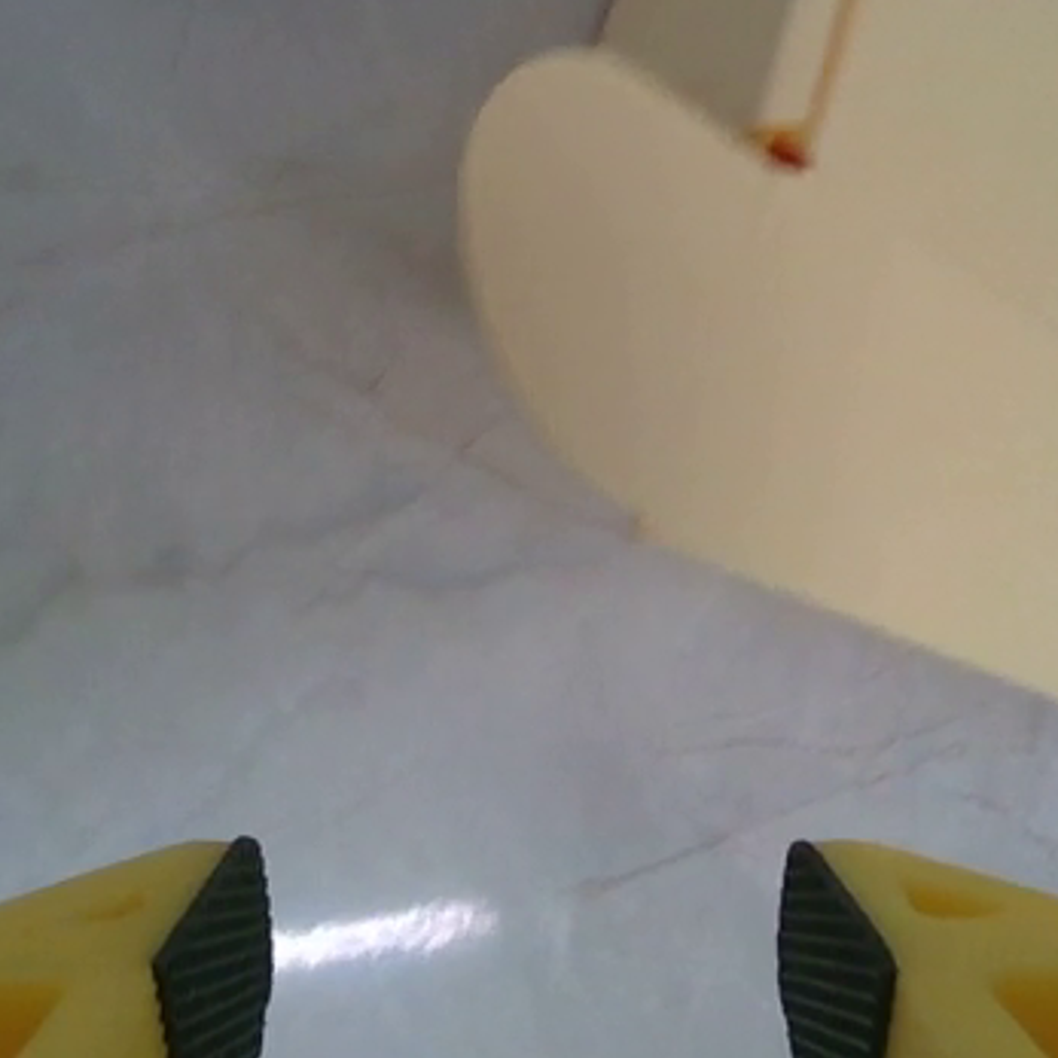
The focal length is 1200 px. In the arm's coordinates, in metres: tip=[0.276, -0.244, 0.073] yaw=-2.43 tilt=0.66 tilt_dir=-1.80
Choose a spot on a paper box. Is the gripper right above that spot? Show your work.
Paper box: at (1019, 266)
Spot straight below the gripper: (262, 719)
Error right in the image ≈ 0.076 m
Error up in the image ≈ 0.052 m
Image right, in the arm's axes = (cos(yaw), sin(yaw)) = (cos(-2.43), sin(-2.43)) = (-0.757, -0.653)
Image up, in the arm's axes = (-sin(yaw), cos(yaw)) = (0.653, -0.757)
Move = error right * image right + error up * image up = 0.076 * (-0.757, -0.653) + 0.052 * (0.653, -0.757) = (-0.024, -0.089) m
New position = tip + move = (0.276, -0.244) + (-0.024, -0.089) = (0.252, -0.333) m
Length of the move = sqrt((-0.024)^2 + (-0.089)^2) = 0.092 m
Lined up (within 0.02 m)? 0.092 >= 0.02, so no
